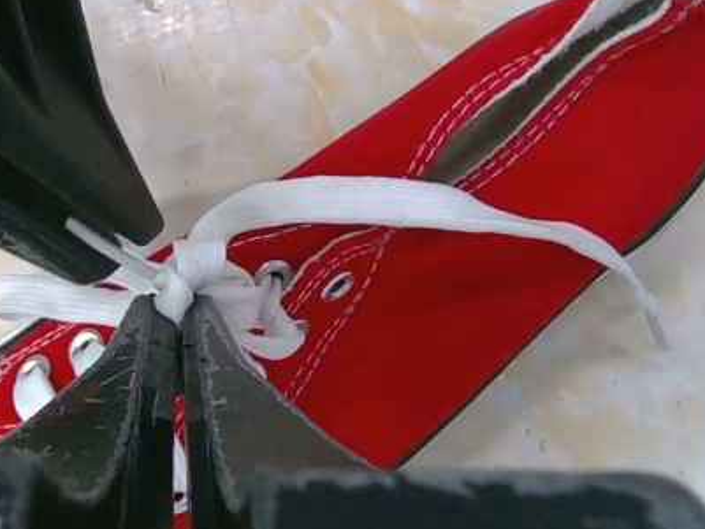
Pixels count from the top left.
Measured from the camera, the closer of pixel (x=74, y=178) and pixel (x=630, y=303) is pixel (x=74, y=178).
Pixel (x=663, y=132) appears at a camera distance of 7.3 inches.
The distance of pixel (x=621, y=341) from pixel (x=695, y=72) is about 3.0 inches.
The range from the camera to pixel (x=695, y=72) is 7.1 inches.
